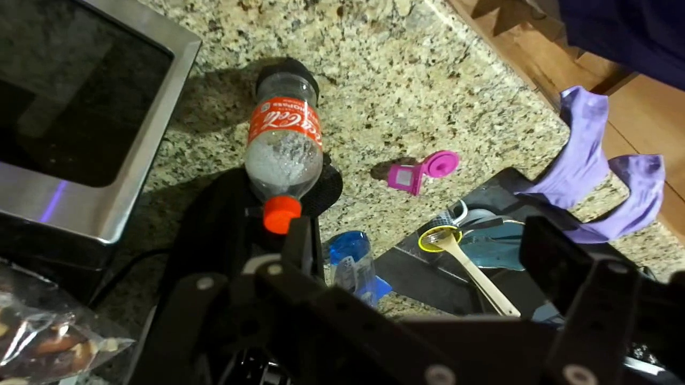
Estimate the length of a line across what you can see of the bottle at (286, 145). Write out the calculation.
Physical size ≈ 6.8 cm
Edge pixels: (247, 145), (321, 145)
Size in pixels = 321 − 247 = 74 px
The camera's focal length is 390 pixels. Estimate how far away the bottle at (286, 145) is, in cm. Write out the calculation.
Depth = focal length × physical size / size in pixels = 390 × 6.8 / 74 = 35.8 cm
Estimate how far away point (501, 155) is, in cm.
59.8
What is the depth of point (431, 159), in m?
0.59
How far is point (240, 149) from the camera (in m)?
0.55
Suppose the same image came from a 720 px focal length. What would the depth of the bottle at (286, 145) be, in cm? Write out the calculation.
Depth = focal length × physical size / size in pixels = 720 × 6.8 / 74 = 66.2 cm
